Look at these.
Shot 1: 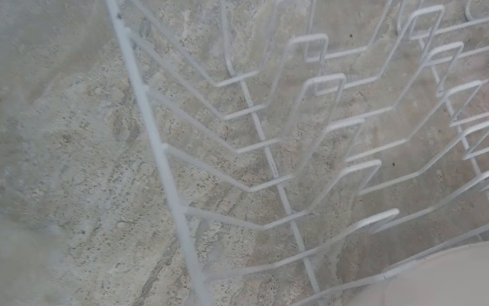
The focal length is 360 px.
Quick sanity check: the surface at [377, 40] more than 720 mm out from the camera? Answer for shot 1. nope
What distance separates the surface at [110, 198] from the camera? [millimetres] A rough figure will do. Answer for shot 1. 267 mm
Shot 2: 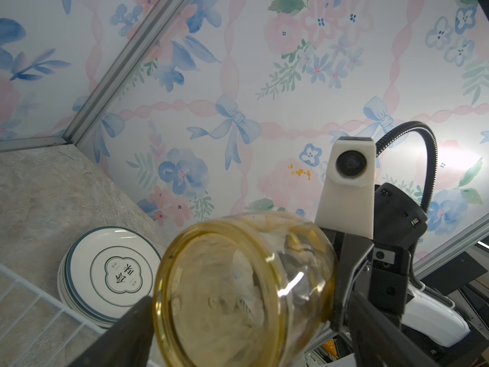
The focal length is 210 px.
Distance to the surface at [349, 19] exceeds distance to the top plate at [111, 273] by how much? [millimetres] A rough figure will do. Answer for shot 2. 125 mm
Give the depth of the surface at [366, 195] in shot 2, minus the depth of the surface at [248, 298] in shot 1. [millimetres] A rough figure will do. -76 mm
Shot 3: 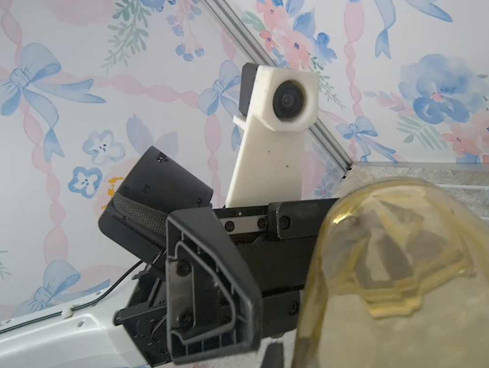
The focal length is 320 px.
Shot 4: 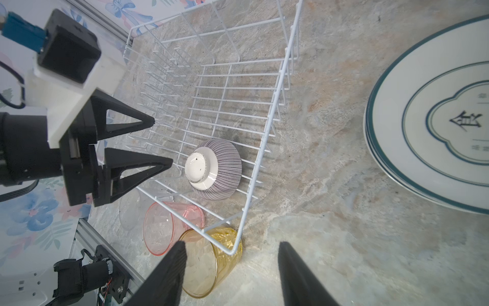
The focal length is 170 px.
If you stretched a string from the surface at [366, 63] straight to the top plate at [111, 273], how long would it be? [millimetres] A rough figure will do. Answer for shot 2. 719 mm
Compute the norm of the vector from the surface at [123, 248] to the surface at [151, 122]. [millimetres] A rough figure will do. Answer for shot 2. 330 mm
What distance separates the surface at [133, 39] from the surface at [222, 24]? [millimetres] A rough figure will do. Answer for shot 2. 219 mm
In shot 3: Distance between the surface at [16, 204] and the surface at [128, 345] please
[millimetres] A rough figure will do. 537 mm
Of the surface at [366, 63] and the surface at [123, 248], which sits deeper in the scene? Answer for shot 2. the surface at [366, 63]
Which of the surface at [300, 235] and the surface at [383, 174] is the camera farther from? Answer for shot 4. the surface at [300, 235]
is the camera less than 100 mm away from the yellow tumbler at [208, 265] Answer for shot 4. nope
